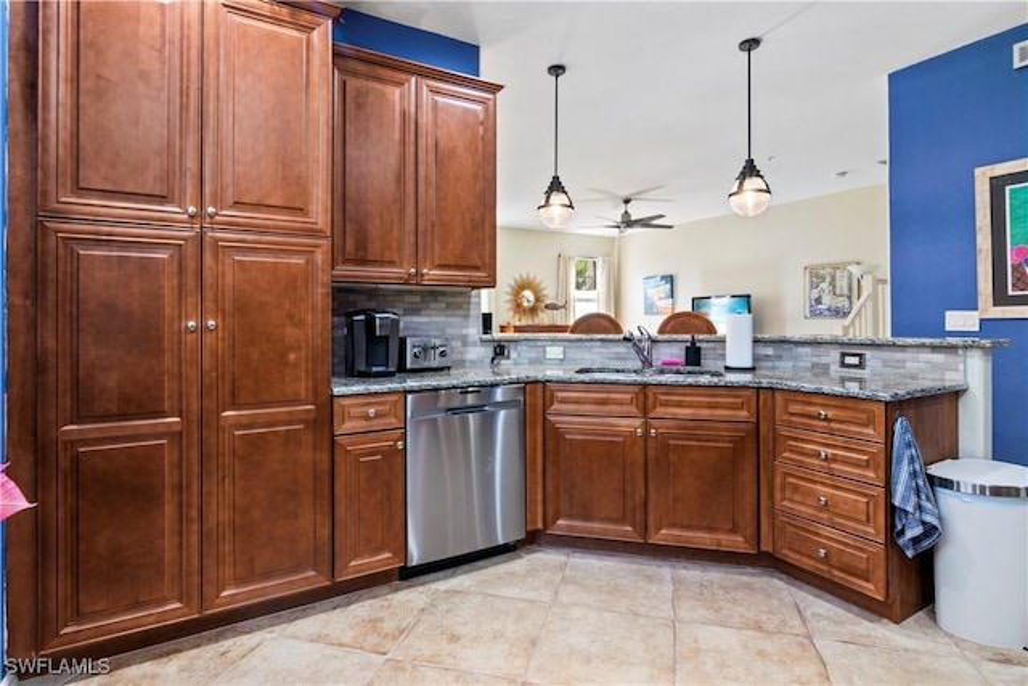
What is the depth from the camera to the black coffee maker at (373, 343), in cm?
258.2
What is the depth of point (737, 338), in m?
2.934
